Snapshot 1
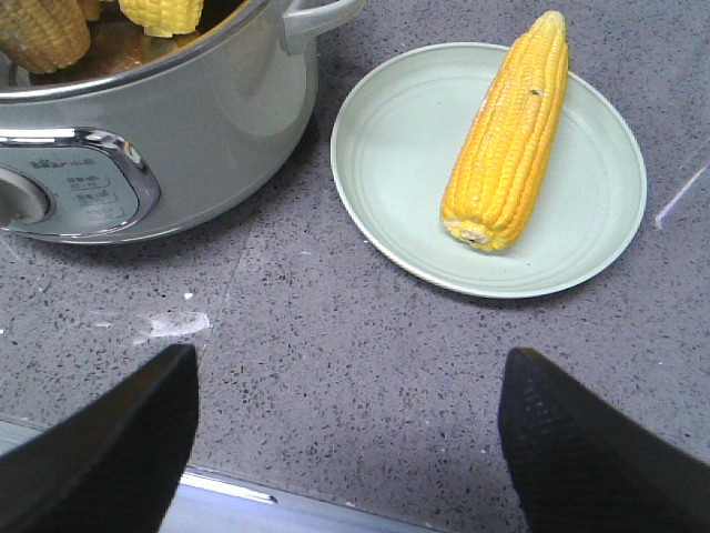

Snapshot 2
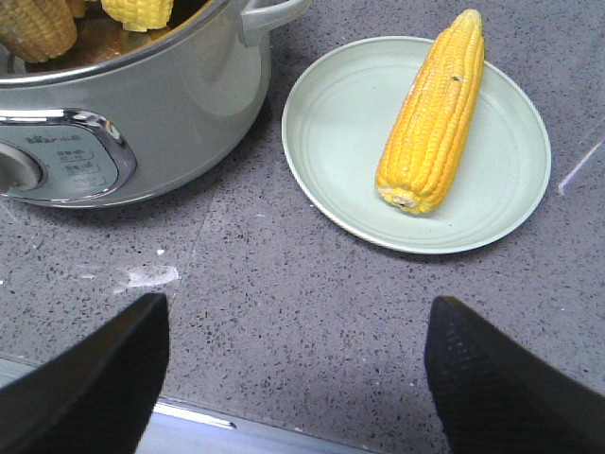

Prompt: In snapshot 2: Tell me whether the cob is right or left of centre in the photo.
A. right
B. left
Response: B

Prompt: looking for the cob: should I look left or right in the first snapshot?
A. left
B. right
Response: A

